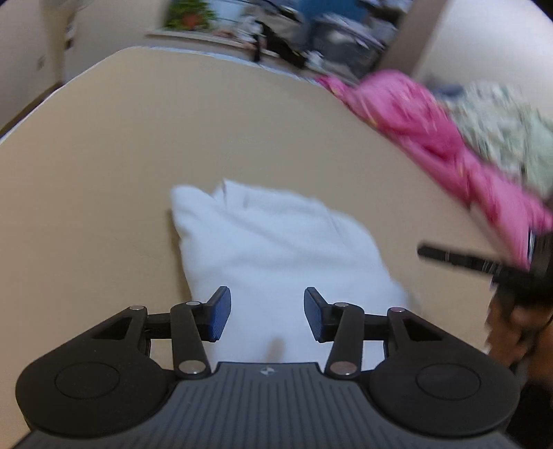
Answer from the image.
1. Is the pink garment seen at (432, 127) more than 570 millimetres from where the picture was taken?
Yes
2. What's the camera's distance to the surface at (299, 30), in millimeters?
Approx. 1796 millimetres
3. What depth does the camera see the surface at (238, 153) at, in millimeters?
Approx. 475 millimetres
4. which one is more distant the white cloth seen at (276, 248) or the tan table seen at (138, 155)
The tan table
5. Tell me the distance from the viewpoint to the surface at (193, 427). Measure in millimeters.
Approx. 40 millimetres
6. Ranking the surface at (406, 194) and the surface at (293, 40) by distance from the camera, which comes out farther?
The surface at (293, 40)
